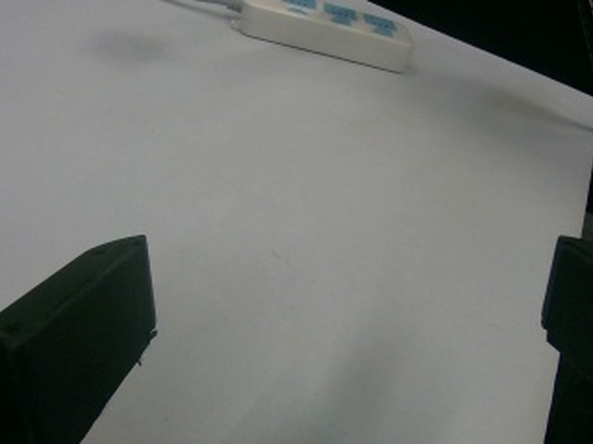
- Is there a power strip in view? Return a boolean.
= true
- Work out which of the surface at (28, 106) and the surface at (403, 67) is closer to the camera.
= surface at (28, 106)
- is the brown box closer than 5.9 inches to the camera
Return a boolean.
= not found
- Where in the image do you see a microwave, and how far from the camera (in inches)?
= can't see any microwave
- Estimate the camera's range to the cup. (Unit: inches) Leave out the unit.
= no cup visible
